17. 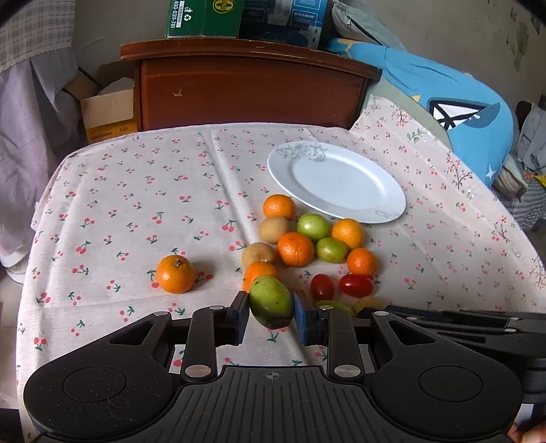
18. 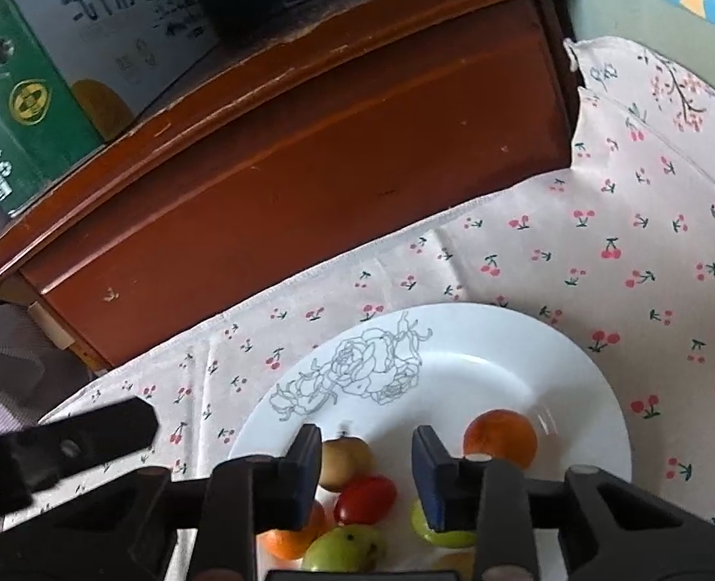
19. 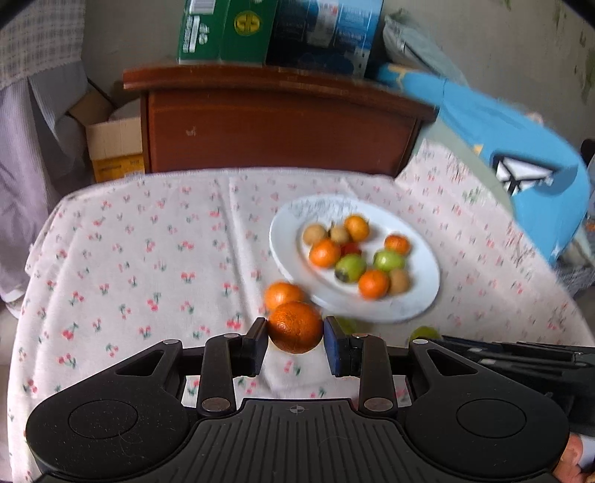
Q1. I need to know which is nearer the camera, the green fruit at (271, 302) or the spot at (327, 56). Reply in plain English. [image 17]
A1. Closer: the green fruit at (271, 302)

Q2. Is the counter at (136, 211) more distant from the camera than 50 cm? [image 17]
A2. no

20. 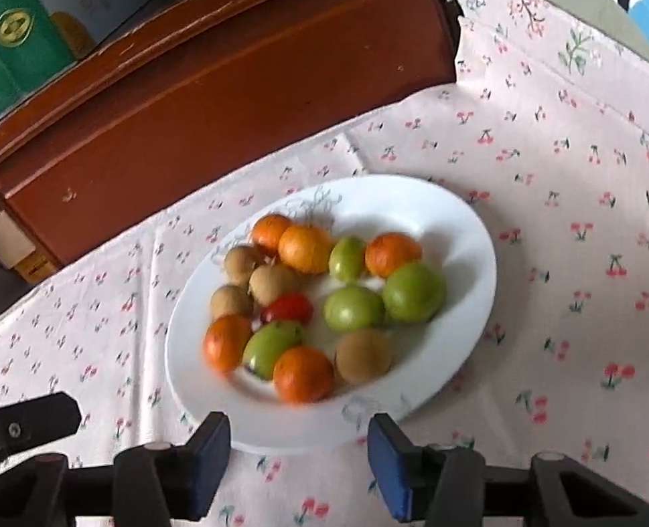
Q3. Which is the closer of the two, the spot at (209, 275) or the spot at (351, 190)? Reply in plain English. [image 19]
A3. Looks like the spot at (209, 275).

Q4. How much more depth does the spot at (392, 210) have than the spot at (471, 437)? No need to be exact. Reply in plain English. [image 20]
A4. The spot at (392, 210) is 12 cm farther back.

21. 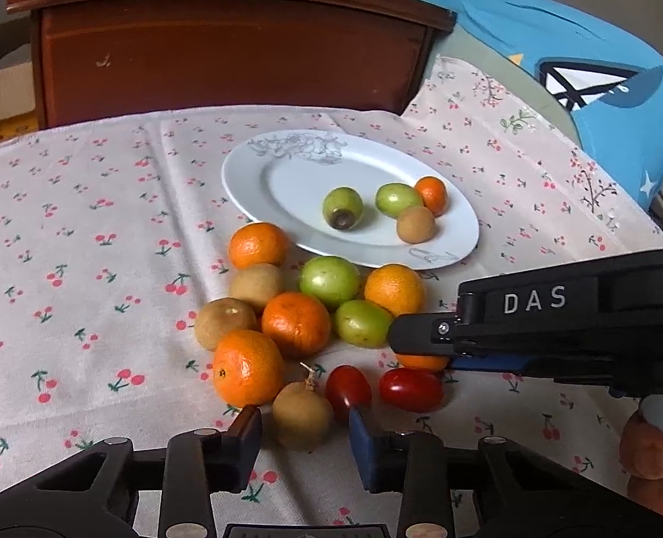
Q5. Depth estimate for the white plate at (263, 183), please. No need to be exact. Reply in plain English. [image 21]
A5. Depth: 30 cm.

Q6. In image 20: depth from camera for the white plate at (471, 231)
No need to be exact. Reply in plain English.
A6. Approximately 27 cm.

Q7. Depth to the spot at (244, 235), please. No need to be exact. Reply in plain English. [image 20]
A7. The spot at (244, 235) sits about 35 cm away.

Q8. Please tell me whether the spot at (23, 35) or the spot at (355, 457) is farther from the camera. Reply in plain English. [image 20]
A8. My answer is the spot at (23, 35).

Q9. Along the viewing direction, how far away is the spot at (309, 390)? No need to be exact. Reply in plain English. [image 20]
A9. Looks like 23 cm.

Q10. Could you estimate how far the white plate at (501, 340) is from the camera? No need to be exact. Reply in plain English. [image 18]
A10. It's roughly 24 cm from the lens.

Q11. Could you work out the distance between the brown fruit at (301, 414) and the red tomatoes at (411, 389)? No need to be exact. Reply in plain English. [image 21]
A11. Around 6 cm.

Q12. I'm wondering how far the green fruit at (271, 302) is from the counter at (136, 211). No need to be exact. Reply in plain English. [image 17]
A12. Around 19 cm.

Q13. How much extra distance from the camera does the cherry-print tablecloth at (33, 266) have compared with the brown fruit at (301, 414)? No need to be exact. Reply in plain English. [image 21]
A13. Looks like 6 cm.

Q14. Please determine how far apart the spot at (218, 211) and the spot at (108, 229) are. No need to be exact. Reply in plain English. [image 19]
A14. Best guess: 14 cm.

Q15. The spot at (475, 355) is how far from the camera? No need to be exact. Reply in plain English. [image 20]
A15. Its depth is about 23 cm.

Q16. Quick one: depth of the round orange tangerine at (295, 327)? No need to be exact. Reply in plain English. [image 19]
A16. Somewhere near 14 cm.

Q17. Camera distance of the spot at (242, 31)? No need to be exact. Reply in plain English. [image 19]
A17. That's 25 cm.

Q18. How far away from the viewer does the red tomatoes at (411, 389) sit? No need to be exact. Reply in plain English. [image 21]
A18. 18 cm, roughly.

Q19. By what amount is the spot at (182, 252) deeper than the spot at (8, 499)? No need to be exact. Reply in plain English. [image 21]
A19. Depth difference is 19 cm.

